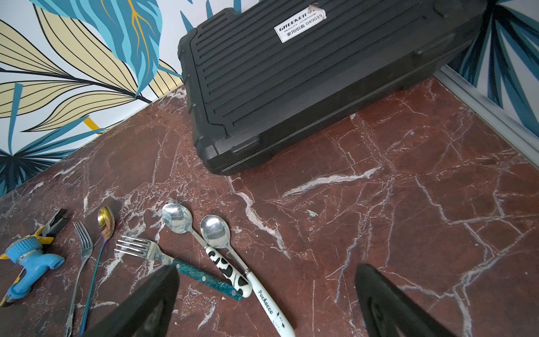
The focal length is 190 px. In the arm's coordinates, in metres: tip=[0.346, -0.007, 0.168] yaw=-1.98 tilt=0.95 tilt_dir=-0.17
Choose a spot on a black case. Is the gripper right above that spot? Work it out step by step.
Black case: pixel (268, 90)
Spot straight below the gripper: (307, 268)
Gap right in the picture ≈ -0.021 m
Gap up in the picture ≈ 0.190 m
Picture right, in the arm's axes = (cos(yaw), sin(yaw)) = (cos(-1.98), sin(-1.98)) = (-0.398, -0.917)
Picture up, in the arm's axes = (-sin(yaw), cos(yaw)) = (0.917, -0.398)
Move = gap right · picture right + gap up · picture up = -0.021 · (-0.398, -0.917) + 0.190 · (0.917, -0.398) = (0.183, -0.056) m
New position = tip + move = (0.346, -0.007) + (0.183, -0.056) = (0.529, -0.063) m
Distance to move = √(0.183² + (-0.056)²) = 0.191 m
Lined up (within 0.02 m)? 0.191 ≥ 0.02, so no
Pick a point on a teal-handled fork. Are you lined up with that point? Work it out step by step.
Teal-handled fork: pixel (139, 247)
Spot straight below the gripper: (307, 268)
Gap right in the picture ≈ -0.271 m
Gap up in the picture ≈ 0.024 m
Picture right, in the arm's axes = (cos(yaw), sin(yaw)) = (cos(-1.98), sin(-1.98)) = (-0.398, -0.917)
Picture up, in the arm's axes = (-sin(yaw), cos(yaw)) = (0.917, -0.398)
Move = gap right · picture right + gap up · picture up = -0.271 · (-0.398, -0.917) + 0.024 · (0.917, -0.398) = (0.130, 0.239) m
New position = tip + move = (0.346, -0.007) + (0.130, 0.239) = (0.476, 0.232) m
Distance to move = √(0.130² + 0.239²) = 0.272 m
Lined up (within 0.02 m)? 0.272 ≥ 0.02, so no
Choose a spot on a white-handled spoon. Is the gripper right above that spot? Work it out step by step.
White-handled spoon: pixel (214, 227)
Spot straight below the gripper: (307, 268)
Gap right in the picture ≈ -0.125 m
Gap up in the picture ≈ 0.046 m
Picture right, in the arm's axes = (cos(yaw), sin(yaw)) = (cos(-1.98), sin(-1.98)) = (-0.398, -0.917)
Picture up, in the arm's axes = (-sin(yaw), cos(yaw)) = (0.917, -0.398)
Move = gap right · picture right + gap up · picture up = -0.125 · (-0.398, -0.917) + 0.046 · (0.917, -0.398) = (0.092, 0.096) m
New position = tip + move = (0.346, -0.007) + (0.092, 0.096) = (0.438, 0.089) m
Distance to move = √(0.092² + 0.096²) = 0.133 m
Lined up (within 0.02 m)? 0.133 ≥ 0.02, so no
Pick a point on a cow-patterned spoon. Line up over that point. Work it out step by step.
Cow-patterned spoon: pixel (176, 218)
Spot straight below the gripper: (307, 268)
Gap right in the picture ≈ -0.185 m
Gap up in the picture ≈ 0.059 m
Picture right, in the arm's axes = (cos(yaw), sin(yaw)) = (cos(-1.98), sin(-1.98)) = (-0.398, -0.917)
Picture up, in the arm's axes = (-sin(yaw), cos(yaw)) = (0.917, -0.398)
Move = gap right · picture right + gap up · picture up = -0.185 · (-0.398, -0.917) + 0.059 · (0.917, -0.398) = (0.128, 0.146) m
New position = tip + move = (0.346, -0.007) + (0.128, 0.146) = (0.474, 0.139) m
Distance to move = √(0.128² + 0.146²) = 0.194 m
Lined up to begin with (within 0.02 m)? 0.194 ≥ 0.02, so no
